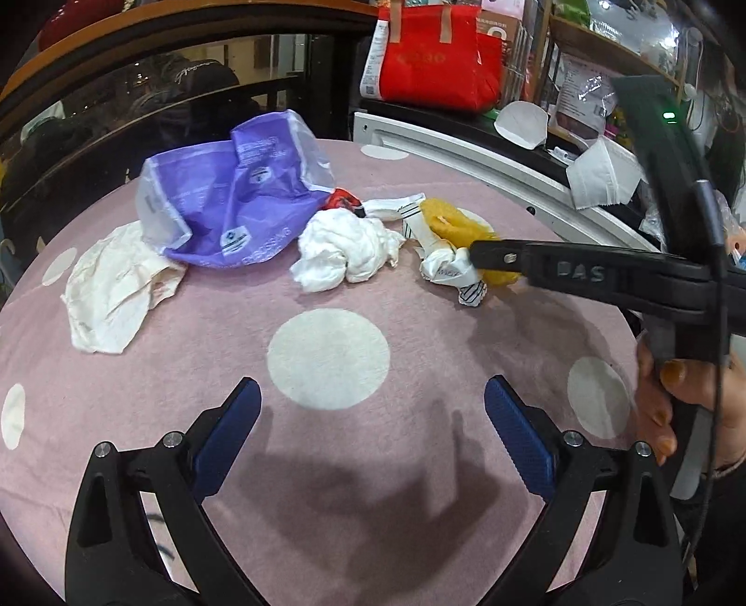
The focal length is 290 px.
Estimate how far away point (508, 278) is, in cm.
20.0
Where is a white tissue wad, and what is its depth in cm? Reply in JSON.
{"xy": [345, 252], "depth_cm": 18.0}
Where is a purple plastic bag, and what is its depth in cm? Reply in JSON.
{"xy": [219, 205], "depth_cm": 16.3}
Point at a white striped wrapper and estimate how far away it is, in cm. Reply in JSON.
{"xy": [443, 271], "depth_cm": 17.8}
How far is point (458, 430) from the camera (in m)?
0.137
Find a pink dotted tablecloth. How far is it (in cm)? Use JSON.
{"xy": [410, 327], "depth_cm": 18.0}
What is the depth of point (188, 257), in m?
0.163
